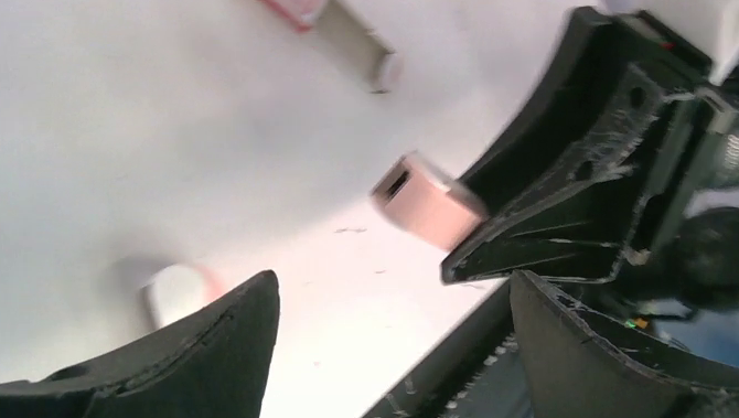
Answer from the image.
Out of point (311, 271) and the table at pixel (96, 124), the one further from the camera is point (311, 271).
Comparing point (79, 126) and point (216, 79), the smaller distance from the camera belongs to point (79, 126).
The camera is separated from point (677, 214) by 19.1 cm.
Point (385, 204) is at a depth of 19.9 cm.
Of point (180, 351) and point (19, 321), the one with the larger depth is point (19, 321).
